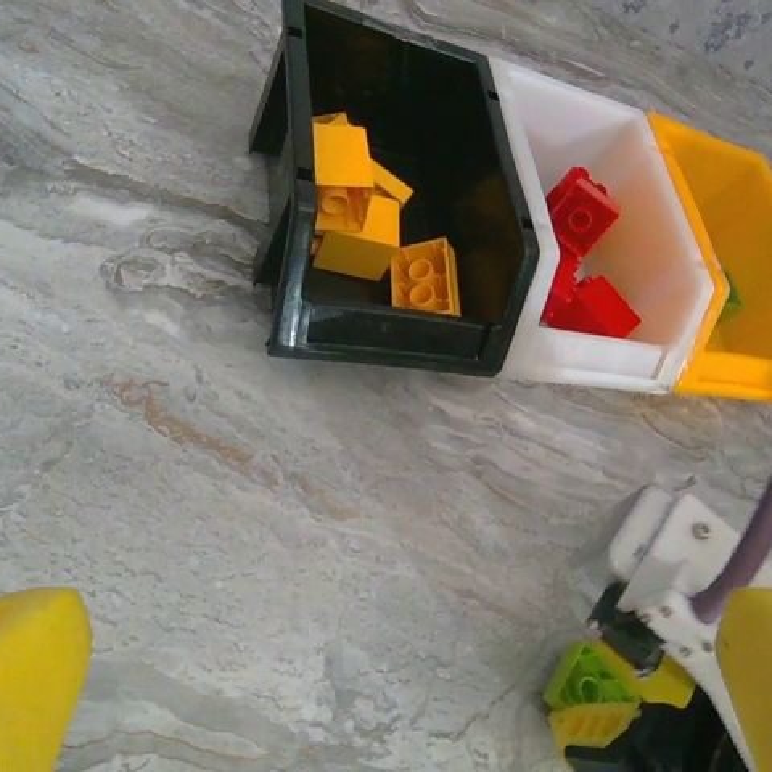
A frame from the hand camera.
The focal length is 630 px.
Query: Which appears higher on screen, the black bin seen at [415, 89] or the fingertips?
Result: The black bin seen at [415, 89]
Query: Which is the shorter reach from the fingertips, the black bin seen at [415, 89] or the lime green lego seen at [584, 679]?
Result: The lime green lego
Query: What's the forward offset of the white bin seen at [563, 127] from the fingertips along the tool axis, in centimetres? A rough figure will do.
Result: 36 centimetres
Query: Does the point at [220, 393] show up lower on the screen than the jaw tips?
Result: No
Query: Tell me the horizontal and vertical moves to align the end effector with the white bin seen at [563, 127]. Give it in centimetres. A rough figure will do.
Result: 10 centimetres right / 5 centimetres up
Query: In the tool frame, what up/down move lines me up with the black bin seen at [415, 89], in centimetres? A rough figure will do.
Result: 7 centimetres up
